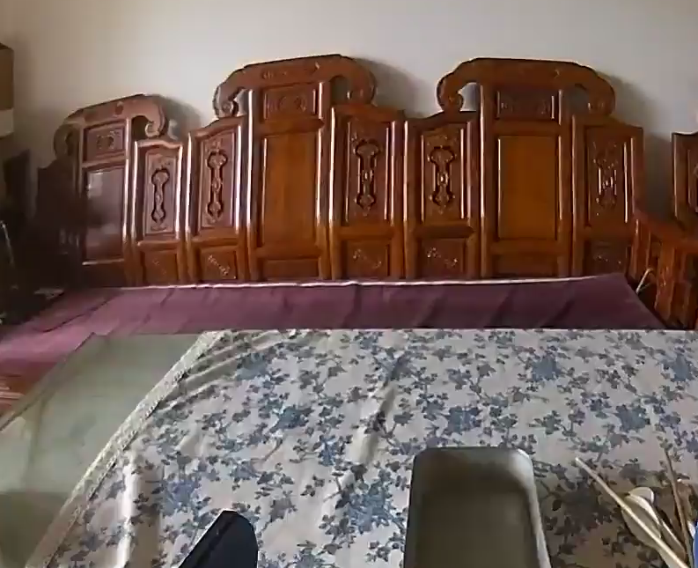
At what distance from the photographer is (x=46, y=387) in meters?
0.892

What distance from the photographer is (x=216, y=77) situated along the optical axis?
5.527 feet

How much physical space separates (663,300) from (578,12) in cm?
91.5

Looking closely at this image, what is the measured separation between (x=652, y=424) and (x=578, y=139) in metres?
1.073

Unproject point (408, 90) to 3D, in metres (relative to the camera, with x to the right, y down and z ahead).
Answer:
(0.158, -0.594, 1.579)

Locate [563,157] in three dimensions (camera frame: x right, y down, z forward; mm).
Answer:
(606, -386, 1464)

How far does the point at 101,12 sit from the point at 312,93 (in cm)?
95.0

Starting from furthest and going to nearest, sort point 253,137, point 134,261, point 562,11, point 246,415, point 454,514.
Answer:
1. point 134,261
2. point 253,137
3. point 562,11
4. point 246,415
5. point 454,514

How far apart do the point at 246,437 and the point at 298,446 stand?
0.080 metres

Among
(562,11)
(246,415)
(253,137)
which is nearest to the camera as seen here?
(246,415)

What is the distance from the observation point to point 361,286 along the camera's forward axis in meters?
1.529

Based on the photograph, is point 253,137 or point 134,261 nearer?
point 253,137

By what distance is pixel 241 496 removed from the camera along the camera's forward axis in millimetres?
578

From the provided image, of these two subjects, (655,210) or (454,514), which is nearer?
(454,514)

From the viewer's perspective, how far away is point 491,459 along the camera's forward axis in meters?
0.534

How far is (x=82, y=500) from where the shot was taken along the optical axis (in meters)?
0.583

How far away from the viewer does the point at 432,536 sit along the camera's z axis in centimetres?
48.6

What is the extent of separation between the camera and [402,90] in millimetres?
1584

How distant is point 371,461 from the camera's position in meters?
0.619

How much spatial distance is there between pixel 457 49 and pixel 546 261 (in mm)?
703

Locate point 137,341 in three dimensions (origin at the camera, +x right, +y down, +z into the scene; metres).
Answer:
(-0.432, 0.100, 1.035)

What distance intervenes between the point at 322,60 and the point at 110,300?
38.97 inches

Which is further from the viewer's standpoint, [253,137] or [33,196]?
[33,196]
